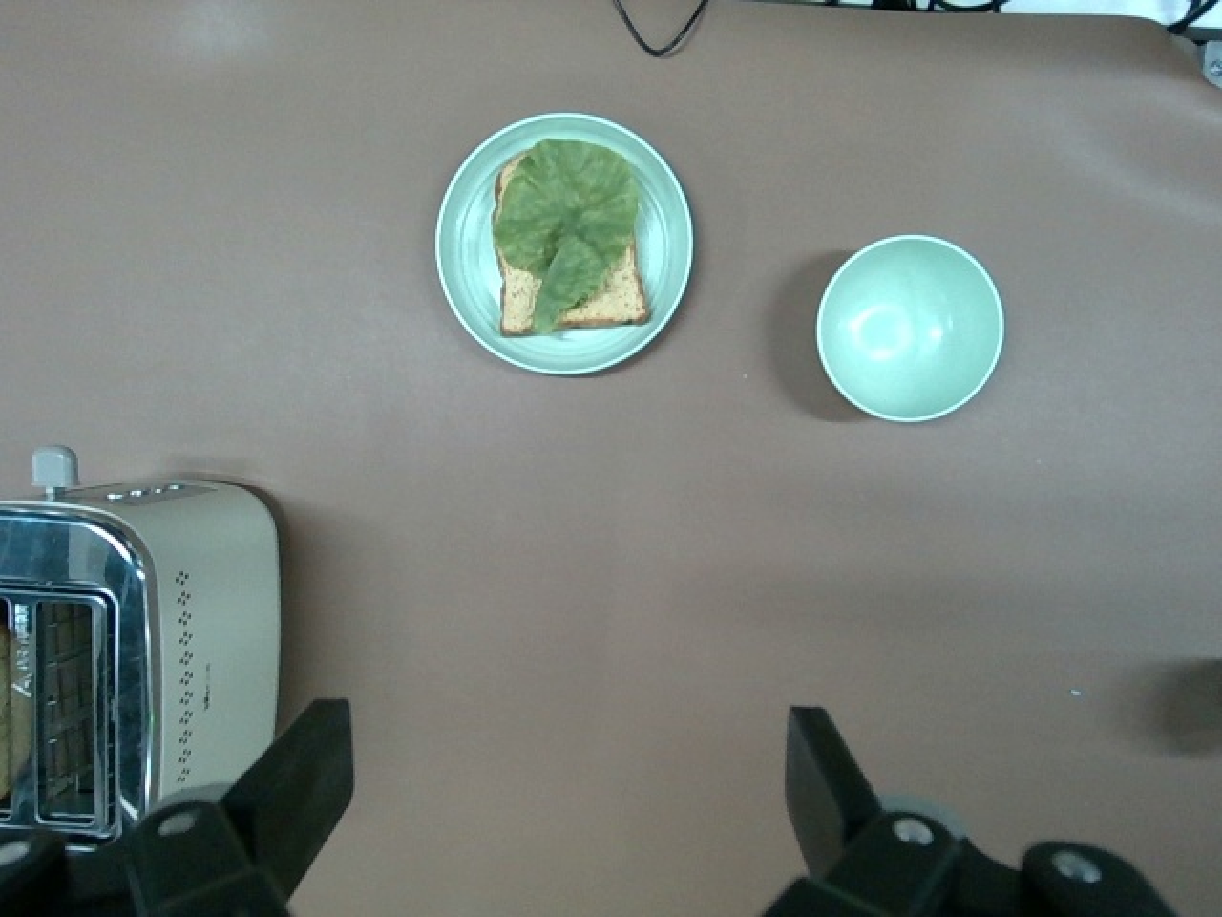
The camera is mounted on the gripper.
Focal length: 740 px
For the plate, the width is 0.199m.
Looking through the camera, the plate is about 0.589m away.
